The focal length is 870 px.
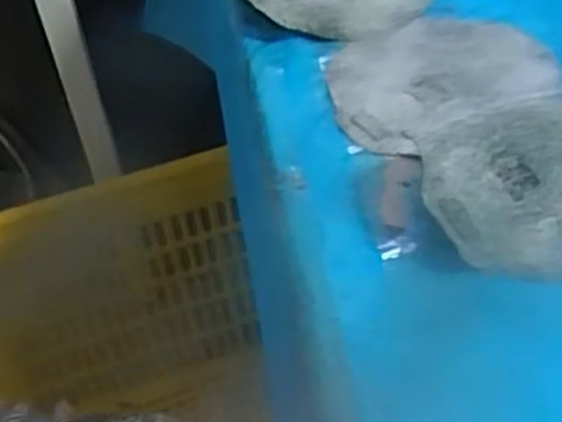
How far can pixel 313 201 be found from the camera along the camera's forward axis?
492 mm

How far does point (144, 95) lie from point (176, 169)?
4.71 inches

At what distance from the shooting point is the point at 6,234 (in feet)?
3.56

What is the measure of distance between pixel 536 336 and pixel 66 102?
2.734 ft

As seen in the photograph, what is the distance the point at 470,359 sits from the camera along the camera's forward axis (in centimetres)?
40.5

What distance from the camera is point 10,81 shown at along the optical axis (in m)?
1.11

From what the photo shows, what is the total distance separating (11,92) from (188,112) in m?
0.23

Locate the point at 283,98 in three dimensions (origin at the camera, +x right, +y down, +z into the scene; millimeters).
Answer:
(1, -73, 563)

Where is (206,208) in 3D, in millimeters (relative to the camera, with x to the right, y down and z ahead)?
(-100, -3, 1154)

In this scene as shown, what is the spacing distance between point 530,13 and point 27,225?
0.72 m

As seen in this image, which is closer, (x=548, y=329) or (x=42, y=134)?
(x=548, y=329)

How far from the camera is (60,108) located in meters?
1.13

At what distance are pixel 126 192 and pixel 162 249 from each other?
11.7 centimetres

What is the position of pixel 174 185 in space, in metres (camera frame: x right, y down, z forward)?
(-0.139, -0.034, 1.122)

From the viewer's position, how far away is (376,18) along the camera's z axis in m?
0.61

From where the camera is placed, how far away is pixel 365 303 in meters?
0.44

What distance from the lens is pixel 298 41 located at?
602 mm

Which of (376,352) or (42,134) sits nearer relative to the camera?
(376,352)

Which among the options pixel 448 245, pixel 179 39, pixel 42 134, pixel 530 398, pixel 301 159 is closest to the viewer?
pixel 530 398

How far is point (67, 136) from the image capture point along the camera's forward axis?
116.7cm

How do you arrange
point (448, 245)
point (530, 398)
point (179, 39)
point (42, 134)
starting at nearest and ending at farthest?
point (530, 398) < point (448, 245) < point (179, 39) < point (42, 134)

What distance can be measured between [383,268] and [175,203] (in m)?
0.71

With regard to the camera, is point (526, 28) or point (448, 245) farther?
point (526, 28)
